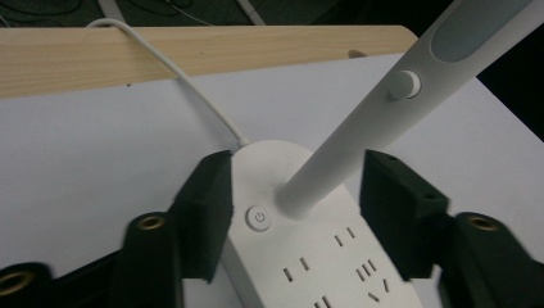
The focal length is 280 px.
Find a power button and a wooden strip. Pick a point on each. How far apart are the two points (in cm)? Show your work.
Power button: at (257, 218), depth ≈ 16.6 cm
Wooden strip: at (194, 54), depth ≈ 30.1 cm
Offset across the image ≈ 16.5 cm
Depth offset = 30.1 - 16.6 = 13.5 cm
Distance = sqrt(offset across the image^2 + depth offset^2) = sqrt(16.5^2 + 13.5^2) = 21.3 cm
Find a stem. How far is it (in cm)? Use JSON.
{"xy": [359, 146], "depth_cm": 11.5}
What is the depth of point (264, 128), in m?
0.252
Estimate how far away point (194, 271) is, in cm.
7.4
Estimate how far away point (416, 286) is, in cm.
22.5
